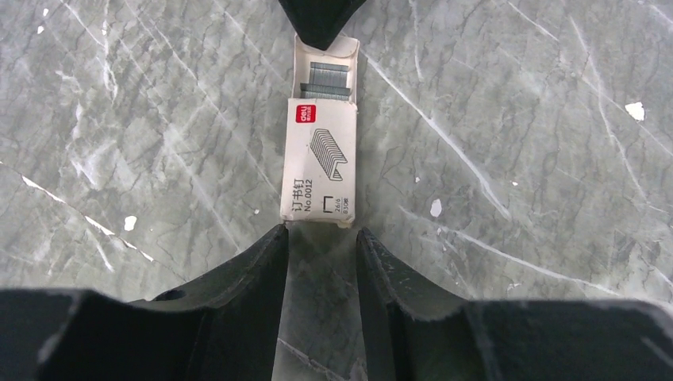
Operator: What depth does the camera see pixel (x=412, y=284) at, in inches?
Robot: Around 3.3 in.
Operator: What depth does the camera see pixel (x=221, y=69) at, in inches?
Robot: Around 6.8 in.
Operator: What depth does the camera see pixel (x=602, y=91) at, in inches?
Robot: Around 6.4 in.
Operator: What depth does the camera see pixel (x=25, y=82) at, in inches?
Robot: Around 7.0 in.
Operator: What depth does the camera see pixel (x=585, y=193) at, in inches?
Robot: Around 6.1 in.
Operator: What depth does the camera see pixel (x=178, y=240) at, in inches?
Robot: Around 6.2 in.
